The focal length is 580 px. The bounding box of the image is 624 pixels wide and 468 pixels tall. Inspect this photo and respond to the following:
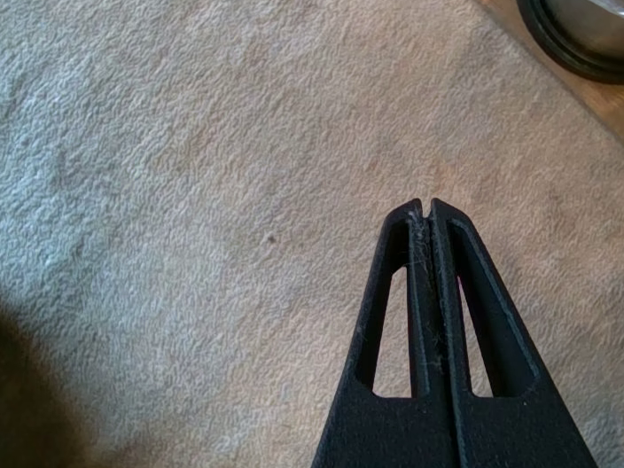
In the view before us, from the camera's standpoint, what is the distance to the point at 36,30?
653mm

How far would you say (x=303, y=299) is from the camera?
0.628 m

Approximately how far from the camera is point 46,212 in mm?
654

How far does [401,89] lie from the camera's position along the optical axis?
2.022 ft

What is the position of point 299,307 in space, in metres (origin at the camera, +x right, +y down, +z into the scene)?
(-0.012, 0.079, 0.629)

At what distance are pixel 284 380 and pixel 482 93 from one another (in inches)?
14.73

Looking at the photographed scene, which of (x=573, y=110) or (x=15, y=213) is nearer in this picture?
(x=573, y=110)

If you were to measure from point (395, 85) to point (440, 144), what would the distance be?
0.078 meters

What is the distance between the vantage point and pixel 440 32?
612mm

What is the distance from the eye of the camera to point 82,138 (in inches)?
25.55

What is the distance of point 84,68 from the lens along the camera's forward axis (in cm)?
64.8

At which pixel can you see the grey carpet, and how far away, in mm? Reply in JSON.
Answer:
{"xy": [163, 189], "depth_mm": 641}

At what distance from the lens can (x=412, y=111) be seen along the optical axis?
615 millimetres

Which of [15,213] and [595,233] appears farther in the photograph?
[15,213]

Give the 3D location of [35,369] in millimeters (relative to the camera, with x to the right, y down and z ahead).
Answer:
(-296, 147, 658)

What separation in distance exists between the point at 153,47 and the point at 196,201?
6.63 inches

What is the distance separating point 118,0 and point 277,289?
34.8cm
